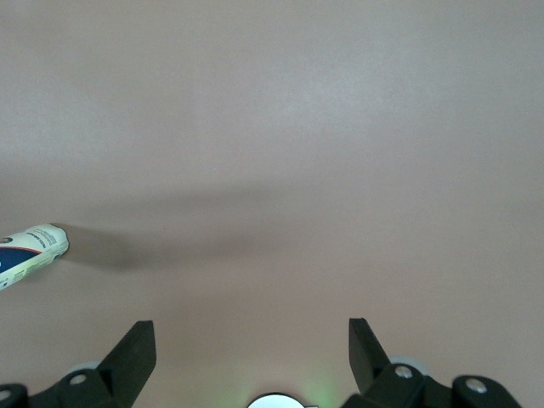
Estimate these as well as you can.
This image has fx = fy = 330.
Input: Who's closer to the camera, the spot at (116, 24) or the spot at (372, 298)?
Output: That's the spot at (116, 24).
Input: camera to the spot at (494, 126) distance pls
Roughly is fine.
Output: Roughly 59 centimeters.
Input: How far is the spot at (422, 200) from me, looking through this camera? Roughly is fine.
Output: 62 centimeters, roughly.
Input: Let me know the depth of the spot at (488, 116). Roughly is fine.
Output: The spot at (488, 116) sits about 58 centimeters away.
